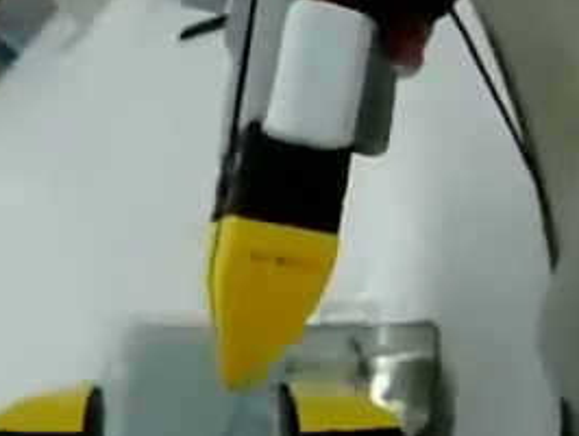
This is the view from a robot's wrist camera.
1. What is the depth value of pixel (540, 125), in millimeters? Use a full sentence.
The estimated depth of pixel (540, 125) from the camera is 1252 millimetres.
2. What is the Euclidean distance between pixel (451, 330) and pixel (264, 77), in millimeters? Use a full sentence.
The estimated distance from pixel (264, 77) to pixel (451, 330) is 247 millimetres.
3. How far does pixel (92, 219) lie from the point of view of this shot, in millimeters? Use a full sentence.
Along the camera's viewing axis, pixel (92, 219) is 509 millimetres out.
4. How far does pixel (451, 330) lie from the point of view of this shot, in millimeters? Use a full sentence.
The camera sees pixel (451, 330) at a depth of 295 millimetres.
5. Give me the range from the camera to pixel (79, 349). Answer in millimeters. Use a full sentence.
In this image, the depth of pixel (79, 349) is roughly 391 millimetres.
